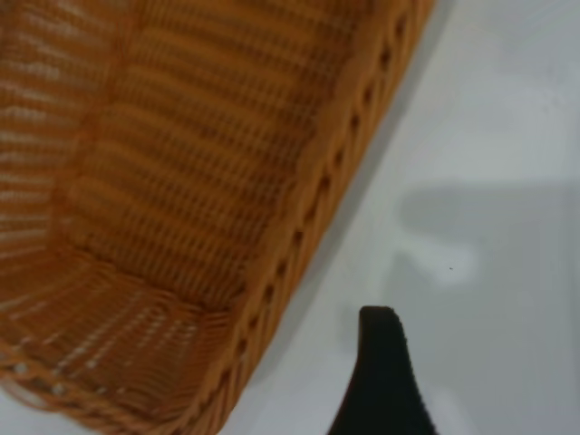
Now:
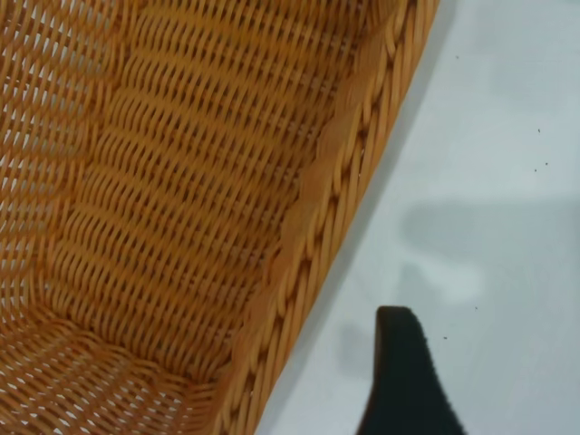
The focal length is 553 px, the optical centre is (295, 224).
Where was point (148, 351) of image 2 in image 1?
[164, 281]
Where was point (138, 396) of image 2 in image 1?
[154, 322]
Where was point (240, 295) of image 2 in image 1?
[255, 228]
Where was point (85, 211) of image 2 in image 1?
[107, 148]
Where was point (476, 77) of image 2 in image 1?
[492, 15]
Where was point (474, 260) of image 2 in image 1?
[485, 196]
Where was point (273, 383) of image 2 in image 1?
[290, 297]
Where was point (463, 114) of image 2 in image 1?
[479, 52]
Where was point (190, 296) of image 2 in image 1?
[207, 229]
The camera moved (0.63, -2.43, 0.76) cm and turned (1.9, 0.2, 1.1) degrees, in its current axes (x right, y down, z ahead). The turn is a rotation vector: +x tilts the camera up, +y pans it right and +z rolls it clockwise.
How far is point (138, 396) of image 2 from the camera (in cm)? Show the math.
Same point in image 1: (154, 322)
Lens distortion: small
Corrected for the turn = (154, 322) rotated by (-1.9, -0.2, -1.1) degrees = (153, 344)
Disparity in y = 344 − 396 = -52 px
Pixels from centre = 344 − 224 = 120 px
Depth = (focal length × move down − pixels from centre × move ahead) / disparity = (553 × (-2.43) − 120 × 0.76) / (-52) = (-1343.79 − 91.2) / (-52) = -1434.99 / (-52) = 27.6 cm
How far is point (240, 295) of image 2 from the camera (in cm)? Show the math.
Same point in image 1: (255, 228)
Lens distortion: small
Corrected for the turn = (255, 228) rotated by (-1.9, -0.2, -1.1) degrees = (253, 247)
Disparity in y = 247 − 295 = -48 px
Pixels from centre = 247 − 224 = 23 px
Depth = (focal length × move down − pixels from centre × move ahead) / disparity = (553 × (-2.43) − 23 × 0.76) / (-48) = (-1343.79 − 17.48) / (-48) = -1361.27 / (-48) = 28.4 cm
